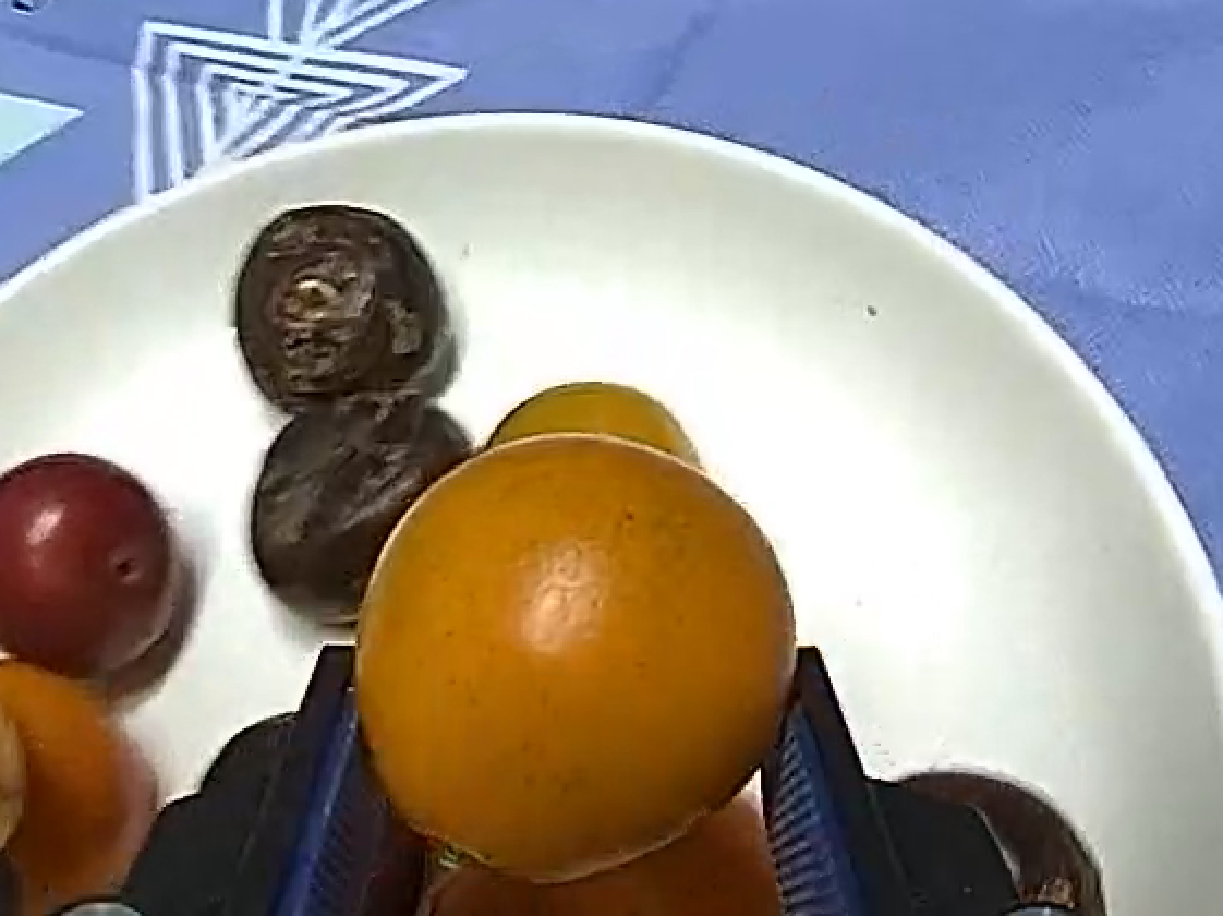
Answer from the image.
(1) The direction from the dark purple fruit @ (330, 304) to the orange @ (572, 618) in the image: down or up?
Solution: Down
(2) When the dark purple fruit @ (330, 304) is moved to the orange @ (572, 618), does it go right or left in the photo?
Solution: Right
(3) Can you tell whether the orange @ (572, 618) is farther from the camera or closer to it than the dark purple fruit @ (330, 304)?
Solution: Closer
